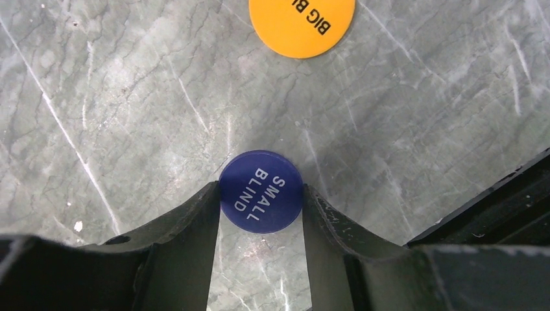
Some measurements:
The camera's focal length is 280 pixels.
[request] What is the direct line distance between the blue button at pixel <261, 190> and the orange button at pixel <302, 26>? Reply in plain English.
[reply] The direct distance between the blue button at pixel <261, 190> and the orange button at pixel <302, 26> works out to 8 cm.
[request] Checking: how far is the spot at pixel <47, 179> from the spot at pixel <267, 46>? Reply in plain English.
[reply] The distance separating the spot at pixel <47, 179> and the spot at pixel <267, 46> is roughly 15 cm.
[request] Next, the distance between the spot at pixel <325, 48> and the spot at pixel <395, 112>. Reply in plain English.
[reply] From the spot at pixel <325, 48> to the spot at pixel <395, 112> it is 5 cm.
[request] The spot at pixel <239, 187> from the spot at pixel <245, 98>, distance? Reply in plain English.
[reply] From the spot at pixel <239, 187> to the spot at pixel <245, 98> it is 5 cm.
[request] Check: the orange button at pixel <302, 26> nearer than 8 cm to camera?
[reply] no
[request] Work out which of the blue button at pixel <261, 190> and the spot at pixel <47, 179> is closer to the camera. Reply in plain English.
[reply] Of the blue button at pixel <261, 190> and the spot at pixel <47, 179>, nearest the camera position is the blue button at pixel <261, 190>.
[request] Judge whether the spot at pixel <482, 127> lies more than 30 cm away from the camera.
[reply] no
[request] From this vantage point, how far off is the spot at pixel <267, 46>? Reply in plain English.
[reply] The spot at pixel <267, 46> sits 14 cm from the camera.
